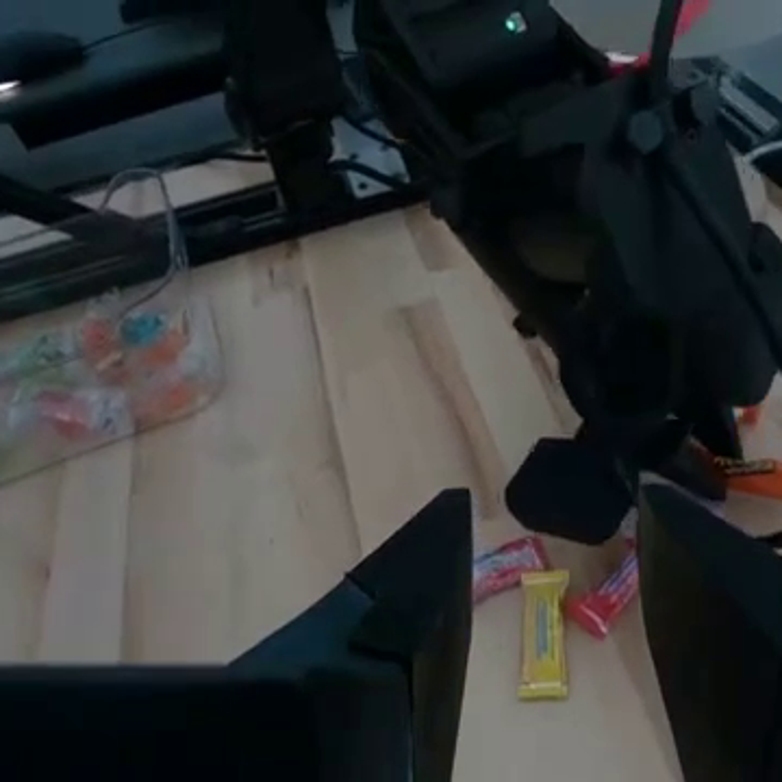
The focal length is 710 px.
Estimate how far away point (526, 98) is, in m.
0.268
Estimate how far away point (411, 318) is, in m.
0.524
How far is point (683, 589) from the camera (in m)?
0.081
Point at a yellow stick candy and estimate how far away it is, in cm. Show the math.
Location: (544, 585)
Opposite edges: (544, 572), (544, 698)
Span in the image = 698 - 572 = 126 px
Physical span ≈ 6.0 cm
Depth = focal length * physical span / span in the image = 710 * 6.0 / 126 = 33.8 cm
